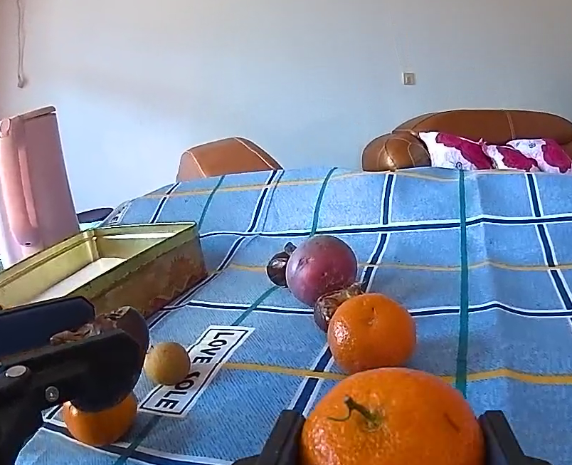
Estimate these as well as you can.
Which lies at a shorter distance from the camera: the spot at column 102, row 341 or the spot at column 440, row 247? Reply in plain English. -> The nearer one is the spot at column 102, row 341.
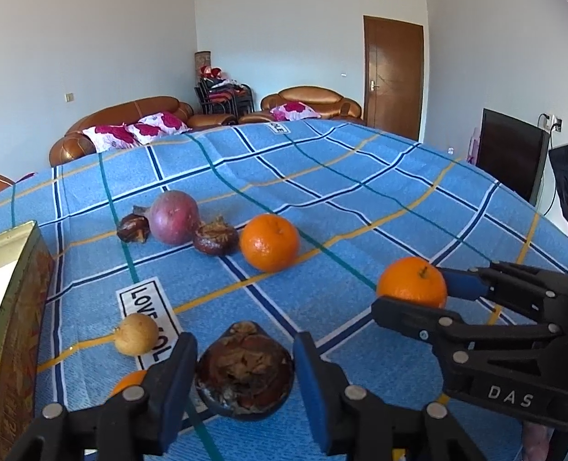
Which lies at a shorter distance from the camera: the spot at column 72, row 266 or the spot at column 274, row 335? Reply in plain English. -> The nearer one is the spot at column 274, row 335.
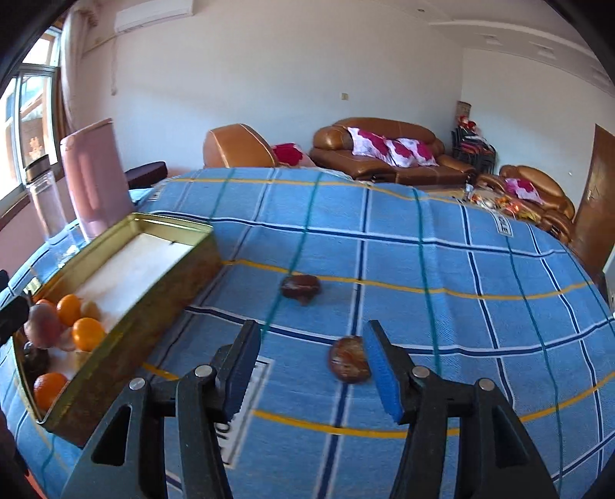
Which lies at a shorter distance from the camera: the spot at column 455, row 127 or the spot at column 232, row 296? Reply in plain English. -> The nearer one is the spot at column 232, row 296.
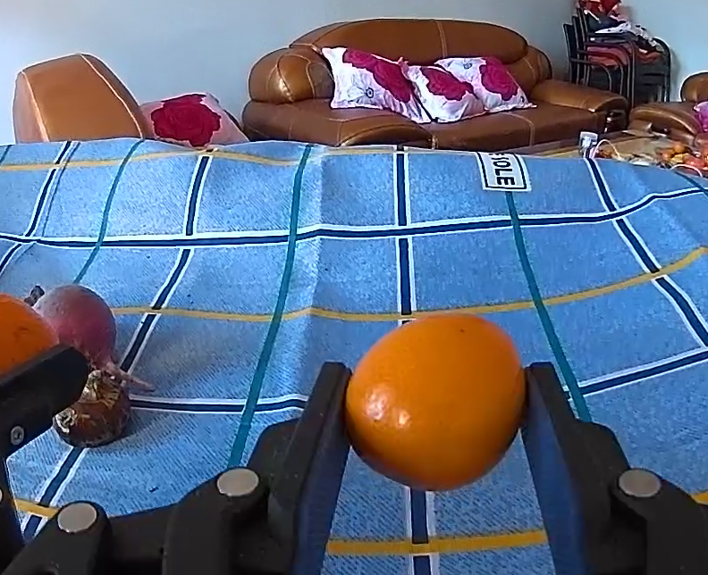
Which lies at a shorter distance from the camera: the spot at column 539, row 518 or the spot at column 693, row 132? Reply in plain English. -> The nearer one is the spot at column 539, row 518.
